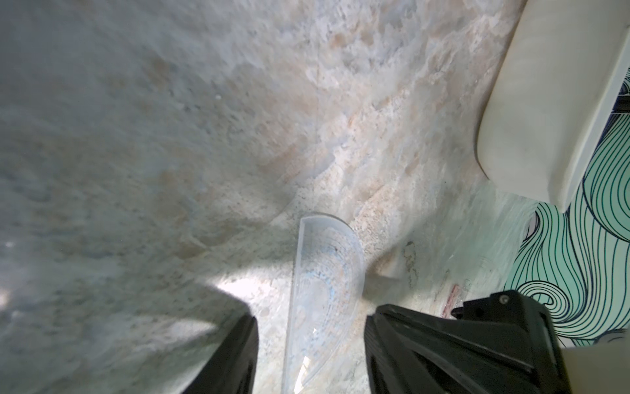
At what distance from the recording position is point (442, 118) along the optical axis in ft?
0.508

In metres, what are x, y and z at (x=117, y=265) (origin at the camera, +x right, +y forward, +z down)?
(-0.056, 0.064, 0.018)

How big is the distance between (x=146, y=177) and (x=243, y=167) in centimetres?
2.9

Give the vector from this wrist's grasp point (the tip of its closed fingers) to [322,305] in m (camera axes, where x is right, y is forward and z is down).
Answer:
(0.007, 0.031, 0.006)

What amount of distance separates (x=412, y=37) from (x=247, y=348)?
0.156 m

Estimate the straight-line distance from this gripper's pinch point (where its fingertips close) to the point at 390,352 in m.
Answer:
0.036

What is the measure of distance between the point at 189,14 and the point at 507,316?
8.72 inches

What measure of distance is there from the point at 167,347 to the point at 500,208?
423mm

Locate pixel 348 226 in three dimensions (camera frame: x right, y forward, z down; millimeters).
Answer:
(21, 123, 13)

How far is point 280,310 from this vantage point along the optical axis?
107 millimetres

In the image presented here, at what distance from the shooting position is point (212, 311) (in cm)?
8.6

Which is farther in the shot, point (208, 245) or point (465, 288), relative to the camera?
point (465, 288)

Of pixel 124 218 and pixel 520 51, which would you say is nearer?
pixel 124 218

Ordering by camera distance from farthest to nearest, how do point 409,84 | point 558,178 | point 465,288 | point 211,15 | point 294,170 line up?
point 465,288, point 558,178, point 409,84, point 294,170, point 211,15

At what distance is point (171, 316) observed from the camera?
7.7 cm

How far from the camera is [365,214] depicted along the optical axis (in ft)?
0.425

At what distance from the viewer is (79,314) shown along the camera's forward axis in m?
0.062

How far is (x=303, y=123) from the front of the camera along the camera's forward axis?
0.089 m

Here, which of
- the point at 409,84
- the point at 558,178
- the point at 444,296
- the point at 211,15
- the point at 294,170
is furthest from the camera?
the point at 444,296

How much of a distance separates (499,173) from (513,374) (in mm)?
156

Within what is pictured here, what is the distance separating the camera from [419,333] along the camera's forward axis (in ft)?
0.454

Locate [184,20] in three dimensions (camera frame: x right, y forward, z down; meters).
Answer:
(-0.034, 0.059, -0.046)

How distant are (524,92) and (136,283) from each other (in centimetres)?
26.1

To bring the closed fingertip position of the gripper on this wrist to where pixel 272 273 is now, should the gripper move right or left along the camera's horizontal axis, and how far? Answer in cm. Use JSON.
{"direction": "left", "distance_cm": 1.7}

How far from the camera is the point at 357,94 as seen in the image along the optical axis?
0.336 ft

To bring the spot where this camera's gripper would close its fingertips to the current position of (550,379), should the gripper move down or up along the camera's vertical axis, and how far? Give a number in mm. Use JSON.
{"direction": "down", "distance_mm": 42}

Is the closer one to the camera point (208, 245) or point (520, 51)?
point (208, 245)
